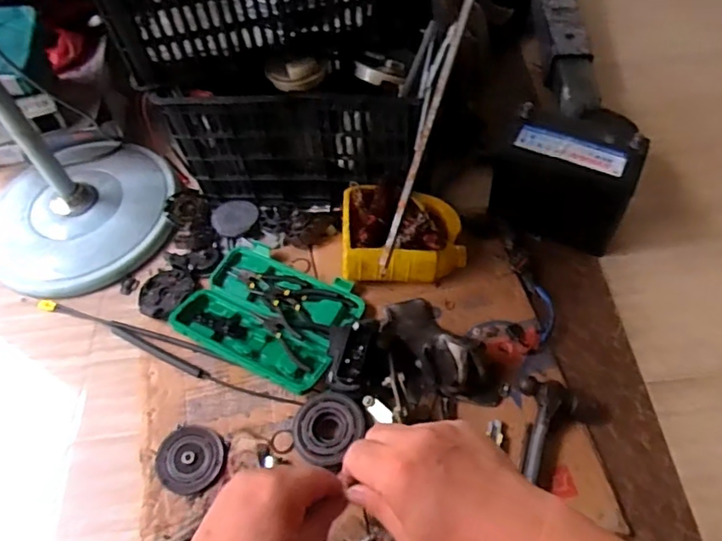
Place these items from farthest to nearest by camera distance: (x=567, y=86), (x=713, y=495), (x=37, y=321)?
1. (x=567, y=86)
2. (x=37, y=321)
3. (x=713, y=495)

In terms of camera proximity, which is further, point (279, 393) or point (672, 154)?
point (672, 154)

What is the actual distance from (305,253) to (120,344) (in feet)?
1.23

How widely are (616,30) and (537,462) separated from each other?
1187 millimetres

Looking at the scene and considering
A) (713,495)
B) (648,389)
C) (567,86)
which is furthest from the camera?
(567,86)

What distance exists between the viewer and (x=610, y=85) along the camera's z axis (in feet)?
4.38

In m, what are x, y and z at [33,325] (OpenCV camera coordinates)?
(-0.611, 0.102, 1.075)

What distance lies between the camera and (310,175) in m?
1.13

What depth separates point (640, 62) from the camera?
137.0 centimetres

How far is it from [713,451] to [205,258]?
3.048ft

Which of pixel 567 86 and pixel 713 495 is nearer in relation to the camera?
pixel 713 495

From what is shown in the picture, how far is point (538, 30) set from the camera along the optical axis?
4.580 ft

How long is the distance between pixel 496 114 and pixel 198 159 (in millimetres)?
729

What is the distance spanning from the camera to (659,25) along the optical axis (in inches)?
56.99

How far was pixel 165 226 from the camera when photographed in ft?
3.82

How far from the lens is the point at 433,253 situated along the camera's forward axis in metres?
0.99

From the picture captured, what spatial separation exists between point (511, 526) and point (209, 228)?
0.95 meters

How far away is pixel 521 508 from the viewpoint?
0.31 metres

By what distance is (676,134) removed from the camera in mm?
1165

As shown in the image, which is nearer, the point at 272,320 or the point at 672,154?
the point at 272,320

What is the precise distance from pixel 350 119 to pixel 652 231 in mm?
615

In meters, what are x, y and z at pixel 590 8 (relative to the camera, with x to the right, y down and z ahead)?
(0.642, -0.733, 1.566)

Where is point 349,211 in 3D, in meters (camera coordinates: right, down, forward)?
(-0.021, -0.107, 1.031)
